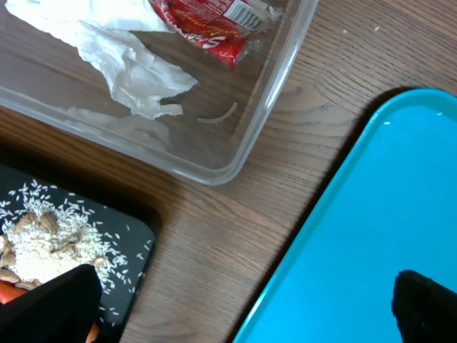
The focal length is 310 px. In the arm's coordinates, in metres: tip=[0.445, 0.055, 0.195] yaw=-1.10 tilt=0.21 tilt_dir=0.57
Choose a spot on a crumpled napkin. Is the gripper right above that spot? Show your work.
Crumpled napkin: at (123, 52)
Spot straight below the gripper: (251, 156)
Offset right in the image ≈ -0.094 m
Offset up in the image ≈ 0.084 m
Image right, in the arm's axes = (cos(yaw), sin(yaw)) = (cos(-1.10), sin(-1.10)) = (0.454, -0.891)
Image up, in the arm's axes = (-sin(yaw), cos(yaw)) = (0.891, 0.454)
Move = offset right × image right + offset up × image up = -0.094 × (0.454, -0.891) + 0.084 × (0.891, 0.454) = (0.032, 0.122) m
Target = tip + move = (0.445, 0.055) + (0.032, 0.122) = (0.477, 0.177) m
Distance to move = √(0.032² + 0.122²) = 0.126 m
Lined up (within 0.02 m)? 0.126 ≥ 0.02, so no
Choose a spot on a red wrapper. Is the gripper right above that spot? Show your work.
Red wrapper: at (208, 23)
Spot straight below the gripper: (251, 156)
Offset right in the image ≈ -0.033 m
Offset up in the image ≈ 0.105 m
Image right, in the arm's axes = (cos(yaw), sin(yaw)) = (cos(-1.10), sin(-1.10)) = (0.454, -0.891)
Image up, in the arm's axes = (-sin(yaw), cos(yaw)) = (0.891, 0.454)
Move = offset right × image right + offset up × image up = -0.033 × (0.454, -0.891) + 0.105 × (0.891, 0.454) = (0.079, 0.077) m
Target = tip + move = (0.445, 0.055) + (0.079, 0.077) = (0.524, 0.132) m
Distance to move = √(0.079² + 0.077²) = 0.110 m
Lined up (within 0.02 m)? 0.110 ≥ 0.02, so no
